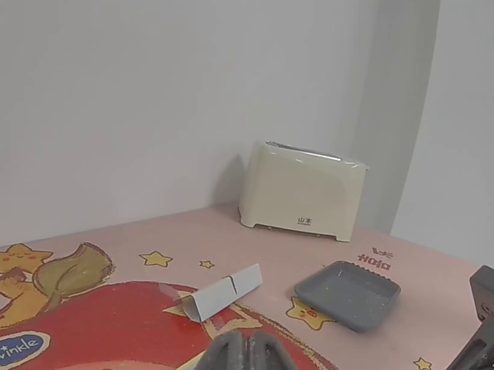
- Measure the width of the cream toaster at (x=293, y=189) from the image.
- around 15.9 cm
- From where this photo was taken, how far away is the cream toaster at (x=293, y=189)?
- around 60.1 cm
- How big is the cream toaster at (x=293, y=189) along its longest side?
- around 23.5 cm
